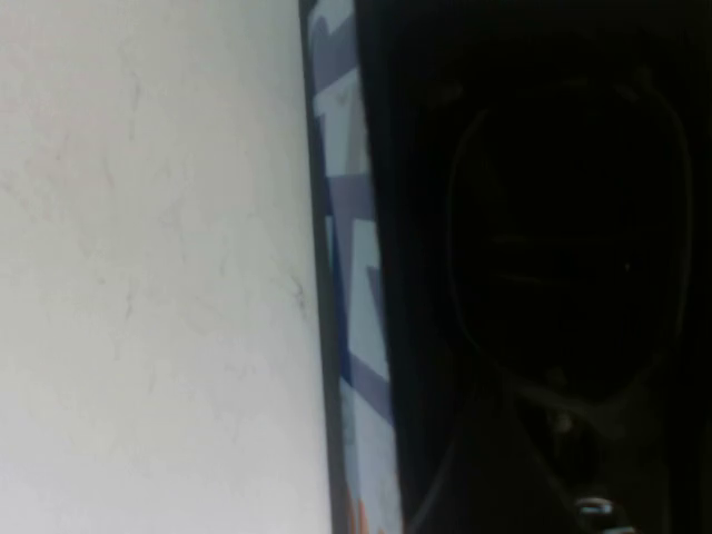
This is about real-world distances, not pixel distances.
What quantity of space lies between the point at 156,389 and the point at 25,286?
0.126 ft

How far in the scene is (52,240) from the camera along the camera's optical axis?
0.154m

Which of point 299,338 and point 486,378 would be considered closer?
point 486,378

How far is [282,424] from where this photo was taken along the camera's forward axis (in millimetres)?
159

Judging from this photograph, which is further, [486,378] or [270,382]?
[270,382]

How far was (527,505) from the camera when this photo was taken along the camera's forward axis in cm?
7.0

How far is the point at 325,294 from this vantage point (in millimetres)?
151

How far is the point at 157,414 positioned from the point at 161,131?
66mm

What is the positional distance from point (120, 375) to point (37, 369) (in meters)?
0.020

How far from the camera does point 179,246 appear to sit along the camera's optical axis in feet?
0.501

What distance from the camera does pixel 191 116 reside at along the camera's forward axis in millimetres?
148

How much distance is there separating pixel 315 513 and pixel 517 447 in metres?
0.090

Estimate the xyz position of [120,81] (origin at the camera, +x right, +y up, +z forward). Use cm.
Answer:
(-5.0, 4.2, 14.8)

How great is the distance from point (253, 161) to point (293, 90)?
0.058 feet

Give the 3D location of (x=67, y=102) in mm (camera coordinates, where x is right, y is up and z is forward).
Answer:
(-62, 38, 149)

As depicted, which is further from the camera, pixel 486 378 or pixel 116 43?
pixel 116 43

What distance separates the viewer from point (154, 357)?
15.7 cm

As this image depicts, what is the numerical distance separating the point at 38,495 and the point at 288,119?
109 mm

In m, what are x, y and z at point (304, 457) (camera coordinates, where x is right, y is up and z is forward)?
(-0.010, -0.044, 0.160)

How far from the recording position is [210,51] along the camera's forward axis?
14.6cm

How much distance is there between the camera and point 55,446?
6.37 inches
